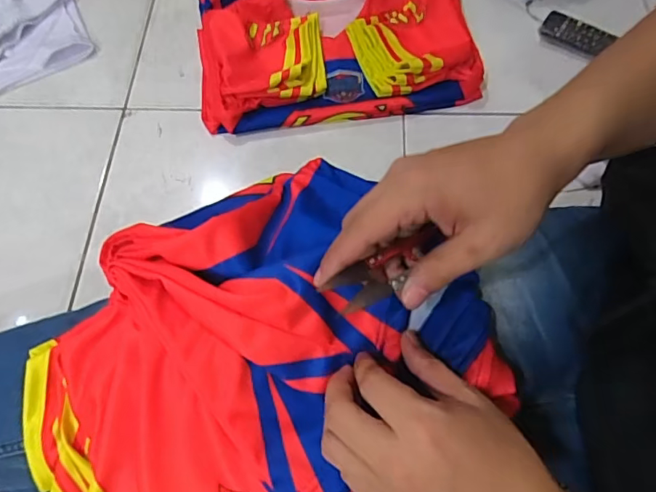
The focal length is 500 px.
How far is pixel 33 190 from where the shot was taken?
0.658 meters

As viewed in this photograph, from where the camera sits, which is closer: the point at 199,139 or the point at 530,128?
the point at 530,128

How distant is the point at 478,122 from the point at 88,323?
21.58 inches

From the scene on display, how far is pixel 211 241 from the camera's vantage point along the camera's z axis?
13.67 inches

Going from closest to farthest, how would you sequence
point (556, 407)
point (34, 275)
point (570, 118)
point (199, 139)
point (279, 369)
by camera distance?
point (570, 118), point (279, 369), point (556, 407), point (34, 275), point (199, 139)

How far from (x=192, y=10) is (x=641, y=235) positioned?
2.247ft

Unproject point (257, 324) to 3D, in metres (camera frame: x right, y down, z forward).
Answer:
(-0.049, 0.053, 0.339)

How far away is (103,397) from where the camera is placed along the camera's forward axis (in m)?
0.352

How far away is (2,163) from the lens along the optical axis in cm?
67.1

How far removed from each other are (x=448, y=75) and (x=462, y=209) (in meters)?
0.448

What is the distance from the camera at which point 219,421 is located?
1.103ft

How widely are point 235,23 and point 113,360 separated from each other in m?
0.551

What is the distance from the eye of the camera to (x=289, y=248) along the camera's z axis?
36.0cm

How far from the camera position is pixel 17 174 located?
0.666 metres

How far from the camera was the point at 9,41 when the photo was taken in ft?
2.353

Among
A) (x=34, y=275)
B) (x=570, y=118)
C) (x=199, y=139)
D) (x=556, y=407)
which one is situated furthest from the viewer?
(x=199, y=139)

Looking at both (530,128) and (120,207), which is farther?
(120,207)

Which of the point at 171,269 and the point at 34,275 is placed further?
the point at 34,275

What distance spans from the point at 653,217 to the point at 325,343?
24.2cm

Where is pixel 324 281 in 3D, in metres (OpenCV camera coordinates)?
(-0.003, 0.021, 0.298)

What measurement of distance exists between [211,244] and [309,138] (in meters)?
0.367

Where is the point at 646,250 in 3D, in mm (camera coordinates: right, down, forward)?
(218, 2, 359)

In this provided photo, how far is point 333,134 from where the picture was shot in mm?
680
